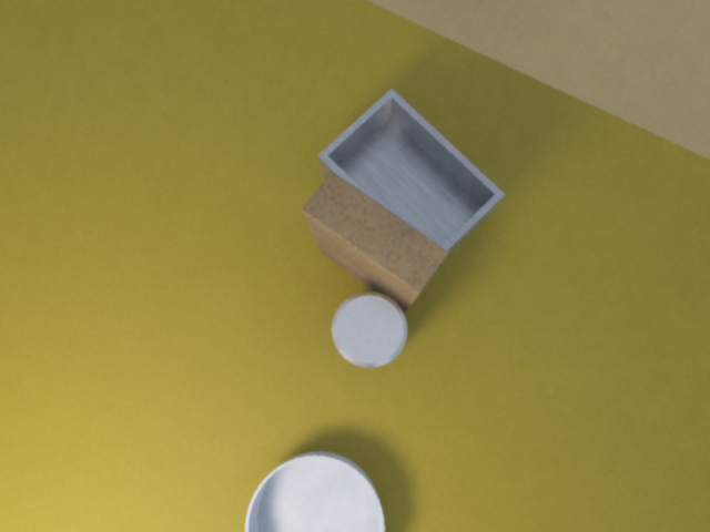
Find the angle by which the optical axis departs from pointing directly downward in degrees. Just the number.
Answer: 10
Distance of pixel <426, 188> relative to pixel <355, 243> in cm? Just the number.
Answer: 22.9
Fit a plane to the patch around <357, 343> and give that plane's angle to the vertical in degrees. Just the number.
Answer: 90
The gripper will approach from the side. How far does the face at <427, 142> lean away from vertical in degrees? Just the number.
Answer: 0
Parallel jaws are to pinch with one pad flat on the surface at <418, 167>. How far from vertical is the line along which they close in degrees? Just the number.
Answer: 0
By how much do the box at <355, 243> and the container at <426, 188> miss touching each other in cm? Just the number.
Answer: 0.7
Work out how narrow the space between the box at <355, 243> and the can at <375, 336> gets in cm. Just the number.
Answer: 0.7
